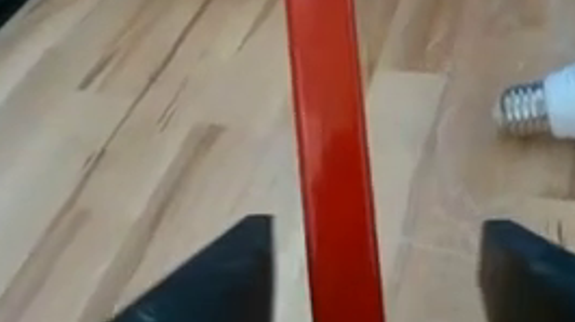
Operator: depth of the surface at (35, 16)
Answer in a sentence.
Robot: The surface at (35, 16) sits 20.2 inches from the camera.
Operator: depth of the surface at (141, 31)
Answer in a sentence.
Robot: The surface at (141, 31) sits 18.7 inches from the camera.
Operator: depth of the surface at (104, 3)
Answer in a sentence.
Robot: The surface at (104, 3) sits 20.1 inches from the camera.
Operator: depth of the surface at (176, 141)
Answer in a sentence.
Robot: The surface at (176, 141) sits 15.3 inches from the camera.
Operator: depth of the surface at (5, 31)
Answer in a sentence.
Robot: The surface at (5, 31) sits 19.9 inches from the camera.
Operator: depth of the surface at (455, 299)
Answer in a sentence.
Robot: The surface at (455, 299) sits 11.4 inches from the camera.
